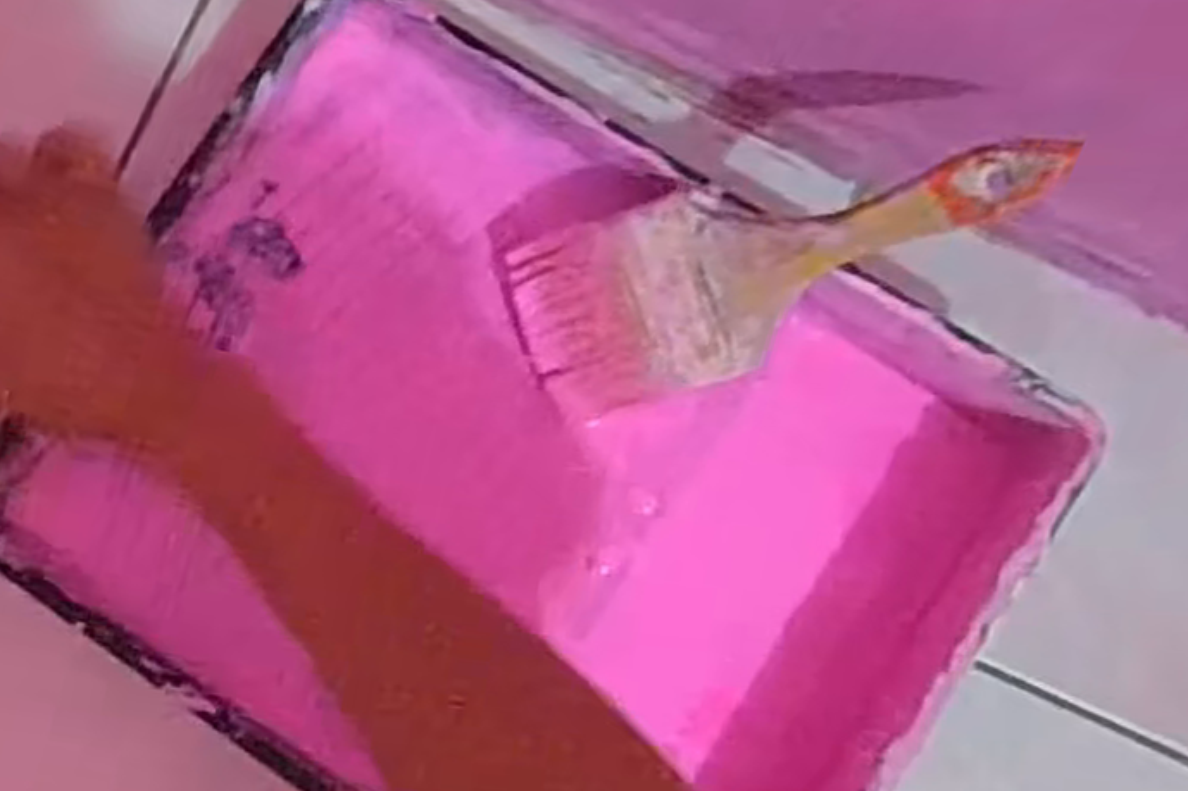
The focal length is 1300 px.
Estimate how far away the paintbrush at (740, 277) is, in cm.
48.4
